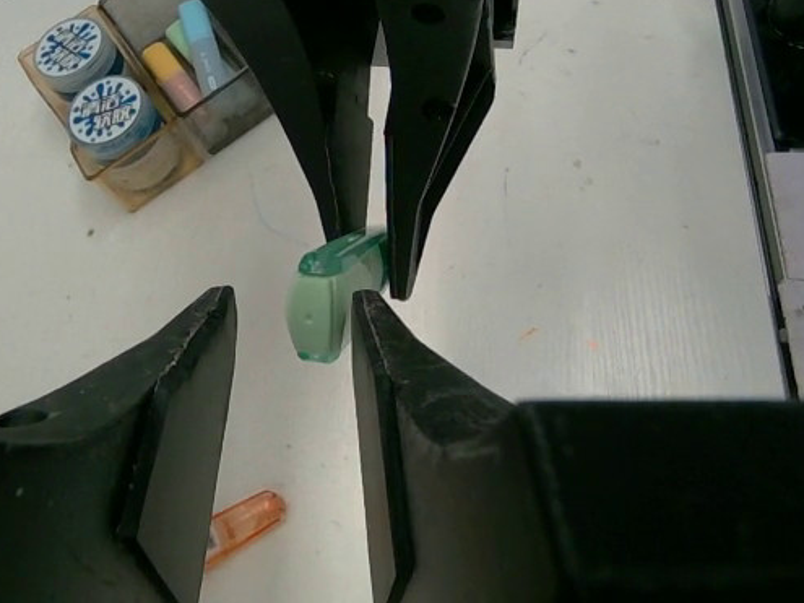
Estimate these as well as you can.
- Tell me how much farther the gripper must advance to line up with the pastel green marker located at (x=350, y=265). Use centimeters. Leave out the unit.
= 1.2
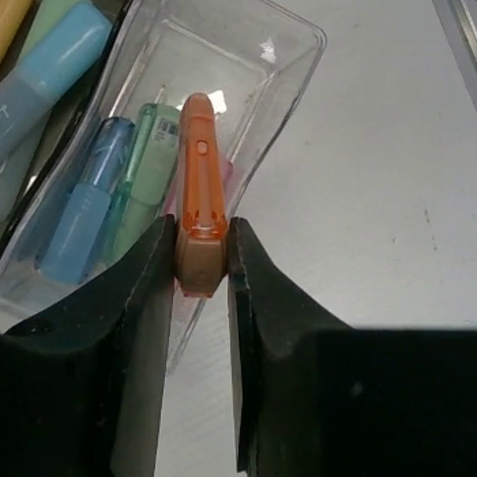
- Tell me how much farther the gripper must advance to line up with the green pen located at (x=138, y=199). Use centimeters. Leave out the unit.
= 7.3
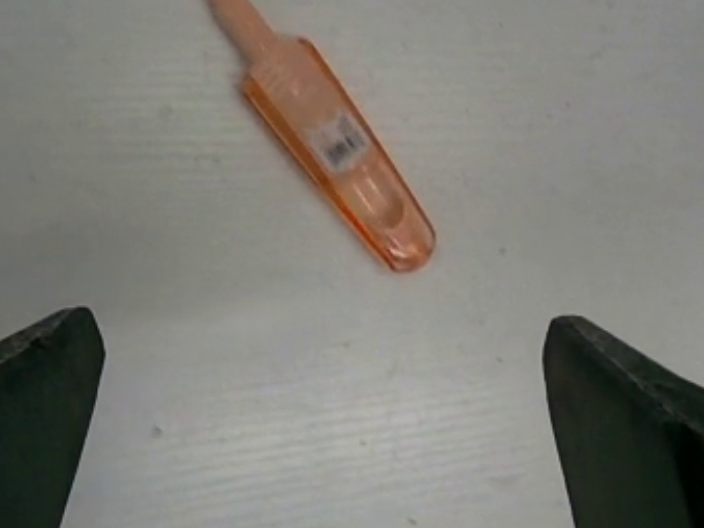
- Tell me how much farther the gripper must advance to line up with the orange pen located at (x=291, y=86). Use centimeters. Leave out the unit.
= 11.6
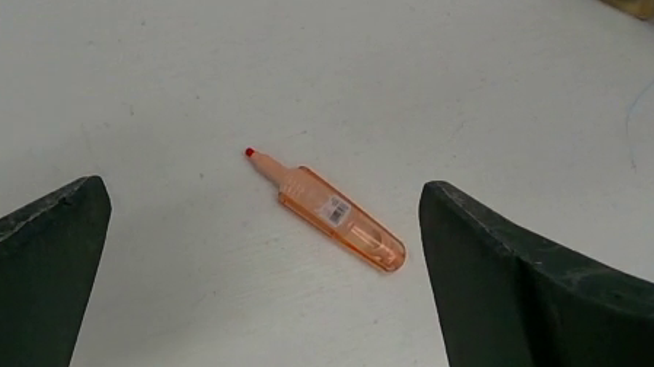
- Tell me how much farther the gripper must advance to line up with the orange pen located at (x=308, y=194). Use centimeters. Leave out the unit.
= 10.6
